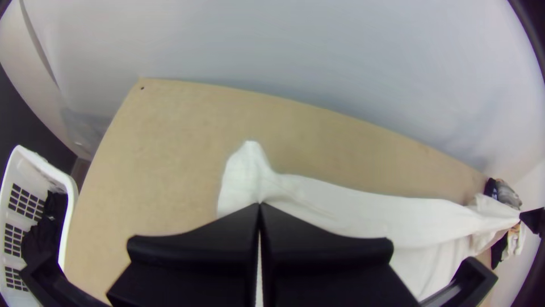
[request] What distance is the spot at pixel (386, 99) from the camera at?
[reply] around 0.287 metres
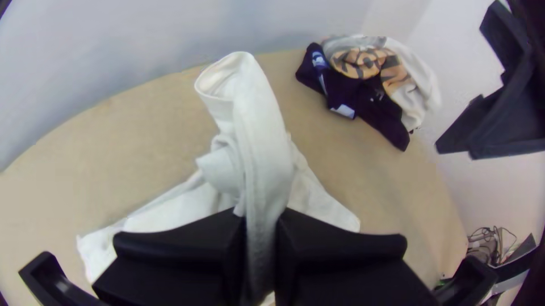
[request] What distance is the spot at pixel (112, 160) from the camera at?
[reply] around 0.222 metres
